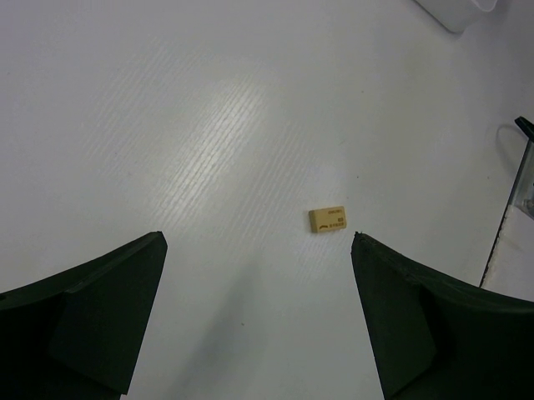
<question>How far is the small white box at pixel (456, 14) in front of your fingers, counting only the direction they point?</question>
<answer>13.0 inches.</answer>
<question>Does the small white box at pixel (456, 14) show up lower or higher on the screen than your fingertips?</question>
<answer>Higher.</answer>
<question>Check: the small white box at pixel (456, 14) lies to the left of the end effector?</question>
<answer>No.</answer>
